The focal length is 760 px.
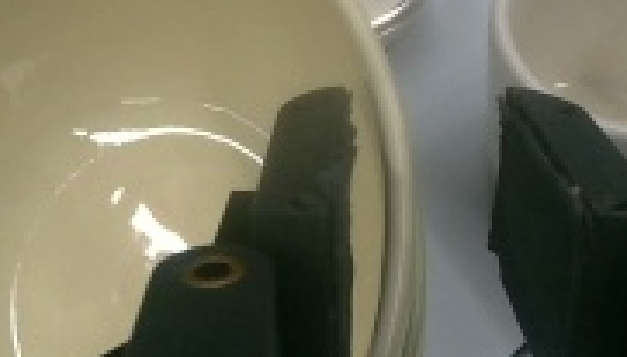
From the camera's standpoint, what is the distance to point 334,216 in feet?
0.246

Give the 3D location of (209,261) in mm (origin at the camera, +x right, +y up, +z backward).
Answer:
(-9, -7, -71)

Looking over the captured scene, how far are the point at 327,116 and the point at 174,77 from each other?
6.6 cm

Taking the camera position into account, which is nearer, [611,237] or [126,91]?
[611,237]

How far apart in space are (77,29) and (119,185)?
1.34 inches

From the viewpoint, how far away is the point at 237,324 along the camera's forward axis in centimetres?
6.3

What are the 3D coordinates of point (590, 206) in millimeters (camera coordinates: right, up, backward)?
(27, -3, -71)

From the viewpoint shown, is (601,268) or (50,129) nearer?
(601,268)

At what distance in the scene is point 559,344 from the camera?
77 mm

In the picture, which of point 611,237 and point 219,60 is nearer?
point 611,237

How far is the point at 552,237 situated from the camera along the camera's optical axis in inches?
3.08

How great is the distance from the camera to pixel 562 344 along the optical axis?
0.076 m

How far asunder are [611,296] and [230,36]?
84mm

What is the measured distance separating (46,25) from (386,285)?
0.103 meters

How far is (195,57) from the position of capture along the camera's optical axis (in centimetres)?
14.5

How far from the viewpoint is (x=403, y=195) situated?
0.074m

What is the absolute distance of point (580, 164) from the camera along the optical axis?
0.079m

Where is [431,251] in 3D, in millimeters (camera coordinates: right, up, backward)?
(33, -20, -211)

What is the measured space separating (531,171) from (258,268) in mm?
34

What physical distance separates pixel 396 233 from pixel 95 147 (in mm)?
104

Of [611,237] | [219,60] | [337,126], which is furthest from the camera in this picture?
[219,60]

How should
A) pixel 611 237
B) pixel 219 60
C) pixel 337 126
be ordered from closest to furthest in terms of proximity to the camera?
pixel 611 237 < pixel 337 126 < pixel 219 60

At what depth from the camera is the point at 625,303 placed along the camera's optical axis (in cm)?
7.3
